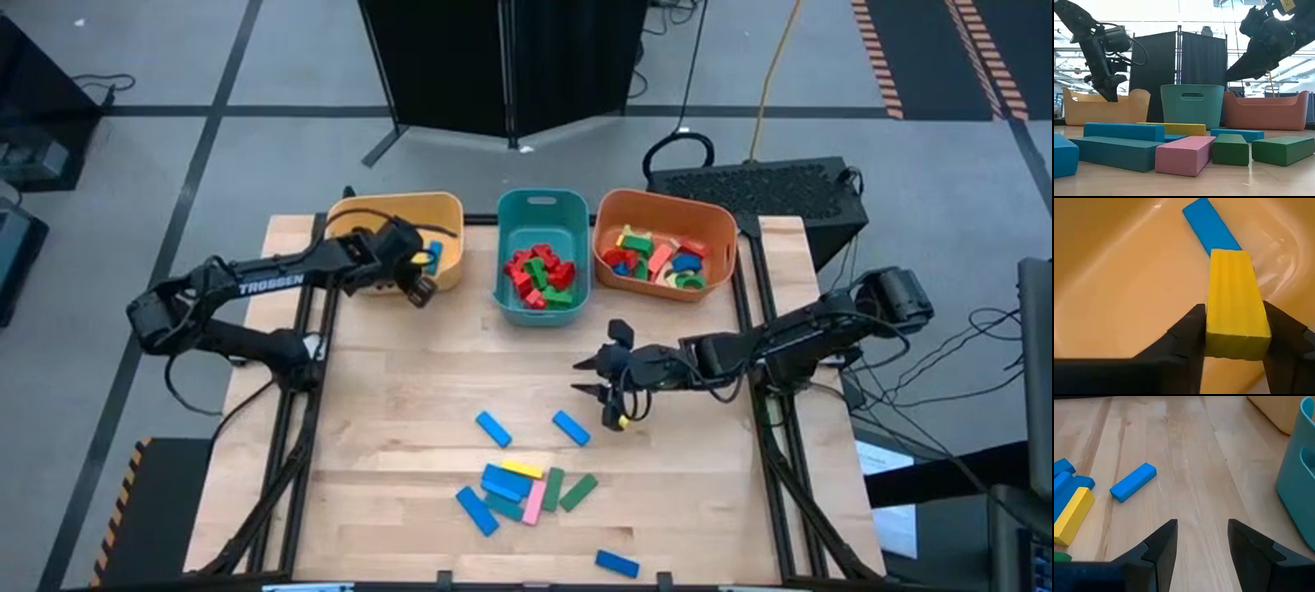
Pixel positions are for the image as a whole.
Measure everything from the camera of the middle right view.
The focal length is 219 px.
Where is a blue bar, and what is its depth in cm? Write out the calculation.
Position in the image: (1210, 225)
Endpoints: (1198, 237), (1223, 221)
Span in the image = √((1223 − 1198)² + (237 − 221)²) = 30 px
Actual span ≈ 2.3 cm
Depth = focal length × actual span ÷ span in the image = 219 × 2.3 ÷ 30 = 16.8 cm
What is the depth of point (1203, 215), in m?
0.18
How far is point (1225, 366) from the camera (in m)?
0.16
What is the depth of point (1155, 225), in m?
0.20
